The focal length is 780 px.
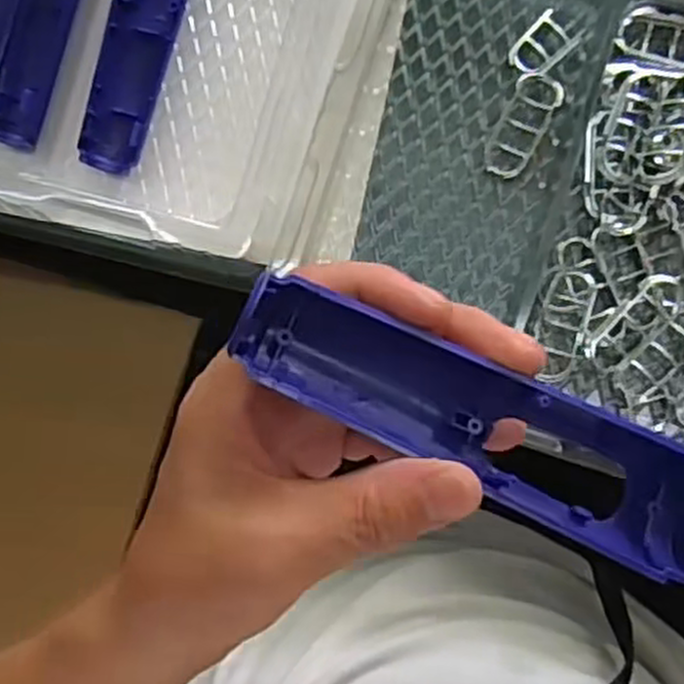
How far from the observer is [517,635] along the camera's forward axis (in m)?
0.387

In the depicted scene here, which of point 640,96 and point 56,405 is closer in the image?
point 640,96

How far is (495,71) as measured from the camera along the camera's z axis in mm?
390

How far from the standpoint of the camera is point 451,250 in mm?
387

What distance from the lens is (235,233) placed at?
14.47 inches

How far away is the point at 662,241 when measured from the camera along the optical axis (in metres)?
0.385

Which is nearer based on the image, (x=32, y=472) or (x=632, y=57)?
(x=632, y=57)

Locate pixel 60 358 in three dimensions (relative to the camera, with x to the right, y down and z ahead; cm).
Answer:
(-21.2, 1.2, 57.9)

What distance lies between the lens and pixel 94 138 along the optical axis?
0.389m

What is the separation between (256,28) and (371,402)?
0.251 m

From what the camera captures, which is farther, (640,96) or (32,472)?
(32,472)

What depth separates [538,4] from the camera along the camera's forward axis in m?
0.392

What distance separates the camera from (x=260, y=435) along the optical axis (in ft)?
0.791

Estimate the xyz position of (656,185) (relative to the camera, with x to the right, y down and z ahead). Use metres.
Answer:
(0.144, -0.072, 0.373)

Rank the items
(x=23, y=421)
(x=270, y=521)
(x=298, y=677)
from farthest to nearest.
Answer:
(x=23, y=421) → (x=298, y=677) → (x=270, y=521)

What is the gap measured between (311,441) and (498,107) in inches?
8.02

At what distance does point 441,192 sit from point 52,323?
32.8 cm

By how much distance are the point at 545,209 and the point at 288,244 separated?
0.124 m

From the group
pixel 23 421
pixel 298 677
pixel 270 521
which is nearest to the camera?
pixel 270 521

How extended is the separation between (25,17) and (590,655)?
0.427m

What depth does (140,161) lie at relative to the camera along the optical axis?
1.309ft

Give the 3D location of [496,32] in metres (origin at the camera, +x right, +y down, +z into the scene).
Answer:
(0.075, -0.151, 0.393)

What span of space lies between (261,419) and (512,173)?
20.8cm
